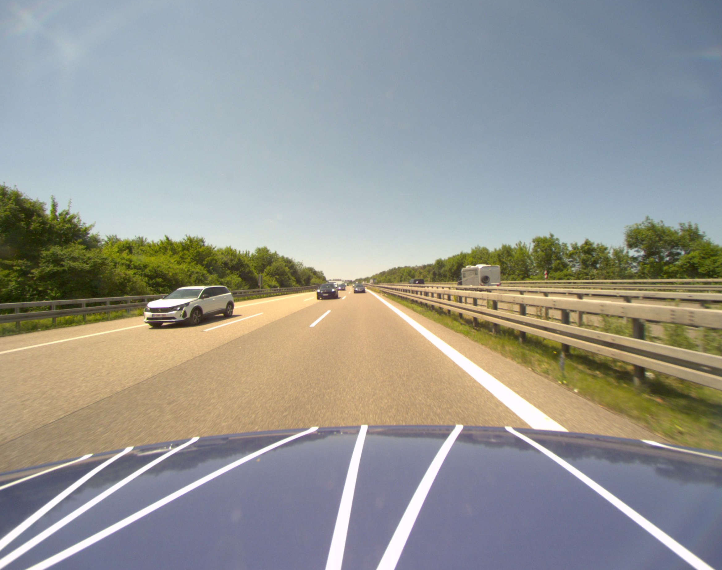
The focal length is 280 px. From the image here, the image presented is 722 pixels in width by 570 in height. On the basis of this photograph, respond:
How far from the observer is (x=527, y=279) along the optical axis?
40.5m

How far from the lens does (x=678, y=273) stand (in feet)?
72.4

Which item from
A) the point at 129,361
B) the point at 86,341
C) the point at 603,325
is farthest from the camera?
the point at 86,341

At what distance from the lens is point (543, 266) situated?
124ft

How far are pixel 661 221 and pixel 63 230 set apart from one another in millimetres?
45306

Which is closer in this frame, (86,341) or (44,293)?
(86,341)

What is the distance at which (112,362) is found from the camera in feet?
21.9

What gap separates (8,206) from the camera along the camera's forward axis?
51.0 feet

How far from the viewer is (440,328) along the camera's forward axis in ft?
31.9

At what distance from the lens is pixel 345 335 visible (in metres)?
8.92

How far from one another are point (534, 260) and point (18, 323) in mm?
48506

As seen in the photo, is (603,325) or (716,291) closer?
(603,325)

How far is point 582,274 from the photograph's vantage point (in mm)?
31424

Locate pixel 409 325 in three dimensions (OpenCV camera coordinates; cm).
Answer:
(178, 151, 1036)

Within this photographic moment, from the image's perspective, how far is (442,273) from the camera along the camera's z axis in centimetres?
7294

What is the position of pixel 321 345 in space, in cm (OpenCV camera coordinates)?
(-109, 163, 762)

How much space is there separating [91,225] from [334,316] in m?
20.7

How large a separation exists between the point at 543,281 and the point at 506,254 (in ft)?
37.3

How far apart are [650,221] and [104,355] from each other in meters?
35.7

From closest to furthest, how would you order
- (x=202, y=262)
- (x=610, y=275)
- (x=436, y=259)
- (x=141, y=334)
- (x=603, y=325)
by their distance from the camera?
(x=603, y=325) → (x=141, y=334) → (x=610, y=275) → (x=202, y=262) → (x=436, y=259)

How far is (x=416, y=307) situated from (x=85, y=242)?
24142mm

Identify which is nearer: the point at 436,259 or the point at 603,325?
the point at 603,325

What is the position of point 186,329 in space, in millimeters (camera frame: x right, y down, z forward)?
(-7032, 1792, 11414)
